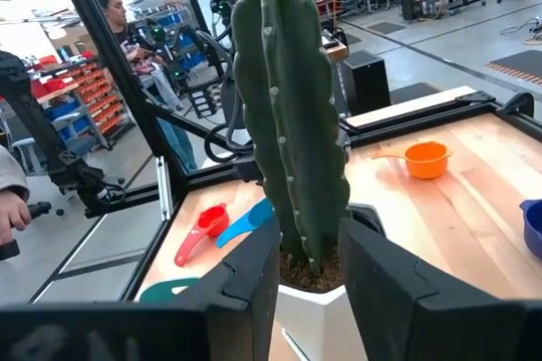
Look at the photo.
- Q: lateral offset of the cactus located at (289, 130) from the end effector's fingertips. Give it in cm.
= 0.7 left
- Report the distance the cactus located at (289, 130) lies ahead of the fingertips along the gripper's heading. Give it in cm.
= 11.2
- How far is the cactus located at (289, 130) from the tool's pointing line, up or down, in the wrist camera image, in cm?
= 1.1 up
